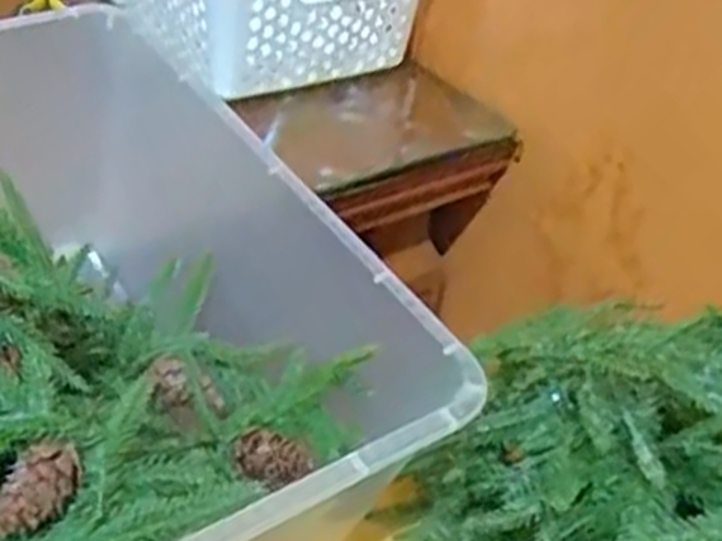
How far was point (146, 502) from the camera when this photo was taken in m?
0.375

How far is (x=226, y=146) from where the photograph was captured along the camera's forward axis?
0.618 metres

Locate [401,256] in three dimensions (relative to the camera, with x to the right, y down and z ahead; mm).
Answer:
(35, -12, 915)

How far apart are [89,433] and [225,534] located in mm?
67

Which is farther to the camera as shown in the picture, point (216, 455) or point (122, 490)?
point (216, 455)

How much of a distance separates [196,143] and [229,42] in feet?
0.543

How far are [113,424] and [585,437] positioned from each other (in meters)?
0.192

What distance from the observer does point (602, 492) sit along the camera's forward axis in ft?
1.419

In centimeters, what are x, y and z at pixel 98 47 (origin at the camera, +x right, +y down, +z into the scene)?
(-13.7, -11.7, 53.5)

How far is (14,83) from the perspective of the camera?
519 mm

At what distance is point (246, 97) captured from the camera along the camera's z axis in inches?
31.10

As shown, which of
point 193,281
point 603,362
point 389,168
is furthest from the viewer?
point 389,168

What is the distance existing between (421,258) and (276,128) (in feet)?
0.692

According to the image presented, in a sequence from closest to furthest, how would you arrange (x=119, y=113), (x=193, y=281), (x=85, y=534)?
(x=85, y=534)
(x=193, y=281)
(x=119, y=113)

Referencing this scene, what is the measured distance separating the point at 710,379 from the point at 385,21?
1.438 ft

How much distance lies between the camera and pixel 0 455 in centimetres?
35.0

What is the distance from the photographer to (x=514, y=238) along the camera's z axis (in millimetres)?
858

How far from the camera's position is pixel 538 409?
448 millimetres

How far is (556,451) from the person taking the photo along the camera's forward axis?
17.07 inches

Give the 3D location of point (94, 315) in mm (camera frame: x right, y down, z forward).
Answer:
(-123, 21, 472)

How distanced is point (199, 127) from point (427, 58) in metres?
0.321

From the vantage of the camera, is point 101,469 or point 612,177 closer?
point 101,469

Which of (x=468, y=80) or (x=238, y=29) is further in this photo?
(x=468, y=80)
